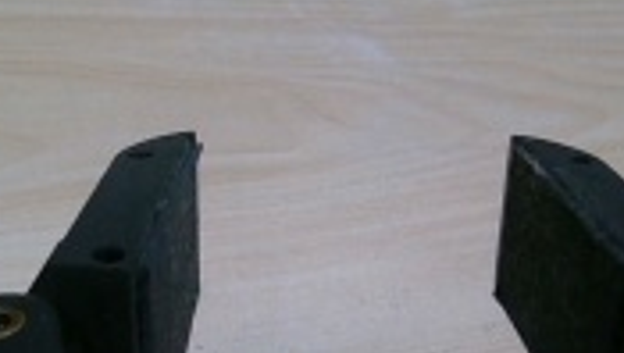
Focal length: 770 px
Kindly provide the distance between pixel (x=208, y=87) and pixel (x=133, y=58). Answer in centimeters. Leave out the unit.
2.5
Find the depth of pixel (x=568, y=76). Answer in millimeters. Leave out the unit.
294
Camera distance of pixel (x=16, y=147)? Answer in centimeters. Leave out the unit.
20.3
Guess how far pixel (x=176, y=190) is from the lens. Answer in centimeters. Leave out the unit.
10.0
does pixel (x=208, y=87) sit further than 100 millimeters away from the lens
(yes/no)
yes
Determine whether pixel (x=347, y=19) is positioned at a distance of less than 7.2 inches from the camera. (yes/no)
no
